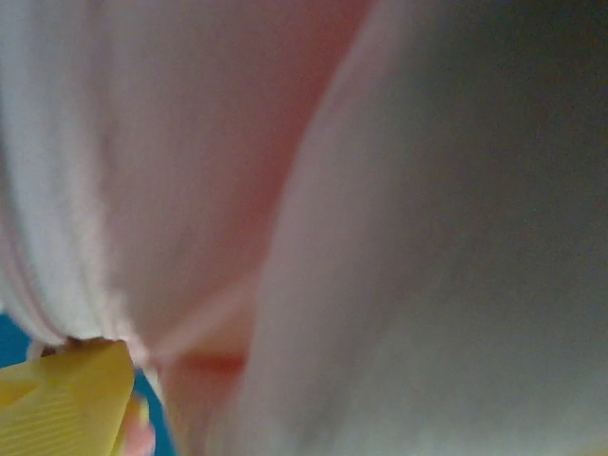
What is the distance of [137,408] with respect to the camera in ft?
0.356

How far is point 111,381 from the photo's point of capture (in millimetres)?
88

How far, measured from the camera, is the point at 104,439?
0.282ft

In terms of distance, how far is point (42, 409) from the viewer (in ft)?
0.217

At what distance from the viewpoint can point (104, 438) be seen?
0.282 ft

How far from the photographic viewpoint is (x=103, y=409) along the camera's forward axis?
85 mm

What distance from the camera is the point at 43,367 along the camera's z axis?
2.99 inches
